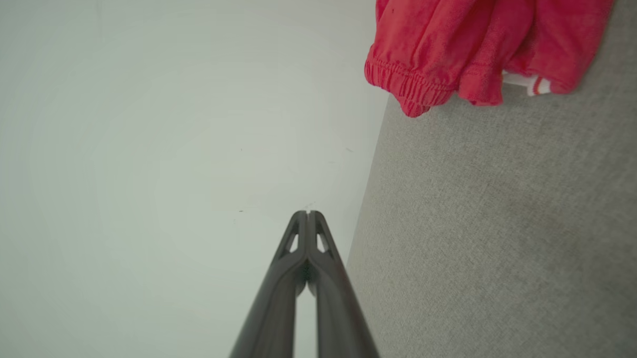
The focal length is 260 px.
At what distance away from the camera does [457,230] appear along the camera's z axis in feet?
0.633

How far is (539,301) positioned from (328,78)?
1.221ft

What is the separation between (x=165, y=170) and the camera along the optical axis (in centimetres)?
43.7

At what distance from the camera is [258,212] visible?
1.552 ft

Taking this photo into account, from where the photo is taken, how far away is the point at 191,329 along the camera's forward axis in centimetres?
57.3

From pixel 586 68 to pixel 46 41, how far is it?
597 mm

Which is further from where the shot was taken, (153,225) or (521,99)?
(153,225)

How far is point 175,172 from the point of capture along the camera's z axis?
43.8 centimetres

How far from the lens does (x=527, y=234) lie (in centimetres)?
13.8

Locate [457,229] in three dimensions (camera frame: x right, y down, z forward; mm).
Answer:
(102, 38, 193)

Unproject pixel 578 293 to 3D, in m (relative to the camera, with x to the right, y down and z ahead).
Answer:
(0.114, 0.050, 0.111)

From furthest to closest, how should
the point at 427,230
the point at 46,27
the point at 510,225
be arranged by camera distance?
the point at 46,27, the point at 427,230, the point at 510,225

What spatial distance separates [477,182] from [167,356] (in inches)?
30.66

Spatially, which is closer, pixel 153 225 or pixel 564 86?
pixel 564 86

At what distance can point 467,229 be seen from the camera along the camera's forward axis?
0.601 ft

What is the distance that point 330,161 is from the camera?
44.6cm

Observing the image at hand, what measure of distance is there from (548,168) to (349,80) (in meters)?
0.340

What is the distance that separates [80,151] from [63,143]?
30 millimetres

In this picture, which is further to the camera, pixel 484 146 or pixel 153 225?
pixel 153 225

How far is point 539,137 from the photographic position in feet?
0.450

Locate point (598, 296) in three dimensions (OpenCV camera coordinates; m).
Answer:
(0.115, 0.048, 0.103)

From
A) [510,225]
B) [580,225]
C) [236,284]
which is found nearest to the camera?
[580,225]

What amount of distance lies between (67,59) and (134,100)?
111 millimetres
